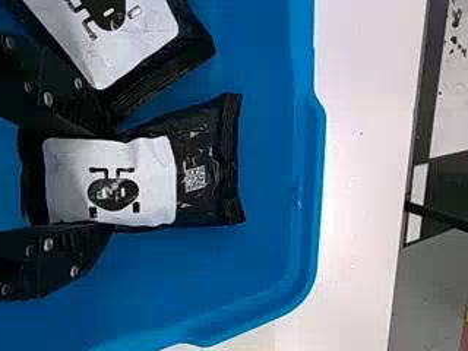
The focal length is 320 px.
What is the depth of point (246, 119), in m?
0.191
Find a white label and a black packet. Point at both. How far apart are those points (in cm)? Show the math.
White label: at (111, 182), depth ≈ 17.2 cm
Black packet: at (199, 127), depth ≈ 18.5 cm
Difference across the image ≈ 5.7 cm
Depth difference = 18.5 - 17.2 = 1.3 cm
Distance = sqrt(difference across the image^2 + depth difference^2) = sqrt(5.7^2 + 1.3^2) = 5.8 cm
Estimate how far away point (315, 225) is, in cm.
17.7
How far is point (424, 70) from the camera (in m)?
1.381
